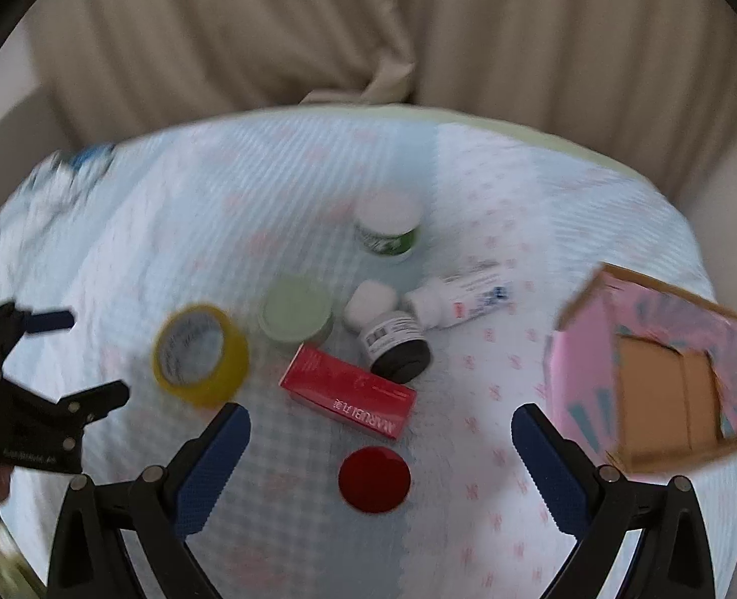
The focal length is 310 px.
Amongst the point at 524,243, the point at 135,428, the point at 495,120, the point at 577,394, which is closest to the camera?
the point at 577,394

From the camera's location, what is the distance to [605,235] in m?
0.348

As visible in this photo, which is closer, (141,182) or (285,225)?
(285,225)

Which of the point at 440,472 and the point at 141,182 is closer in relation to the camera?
the point at 440,472

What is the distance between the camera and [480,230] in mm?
351

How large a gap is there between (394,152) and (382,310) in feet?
0.952

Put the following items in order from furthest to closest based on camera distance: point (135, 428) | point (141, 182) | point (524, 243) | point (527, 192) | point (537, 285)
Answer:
point (141, 182), point (527, 192), point (524, 243), point (537, 285), point (135, 428)

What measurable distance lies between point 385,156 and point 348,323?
0.955 feet

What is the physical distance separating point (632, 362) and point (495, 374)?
181 millimetres

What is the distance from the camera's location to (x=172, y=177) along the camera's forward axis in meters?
0.456

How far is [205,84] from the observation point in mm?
563

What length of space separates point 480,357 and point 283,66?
730 mm

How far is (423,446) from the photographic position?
0.225 meters

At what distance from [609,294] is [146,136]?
3.334 feet

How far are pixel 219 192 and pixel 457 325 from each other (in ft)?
1.276

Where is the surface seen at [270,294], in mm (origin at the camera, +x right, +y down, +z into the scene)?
(-90, -5, 273)

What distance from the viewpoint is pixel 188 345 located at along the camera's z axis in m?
0.278

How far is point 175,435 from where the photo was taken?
0.226m

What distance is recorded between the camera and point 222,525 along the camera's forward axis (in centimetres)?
18.4

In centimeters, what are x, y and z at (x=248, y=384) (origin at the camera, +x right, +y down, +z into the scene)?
(-11.0, 7.6, 25.7)

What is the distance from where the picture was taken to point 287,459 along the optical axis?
220 millimetres

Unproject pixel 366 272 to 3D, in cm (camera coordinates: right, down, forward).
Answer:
(-0.2, -2.8, 32.1)

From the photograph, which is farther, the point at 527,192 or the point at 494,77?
the point at 494,77
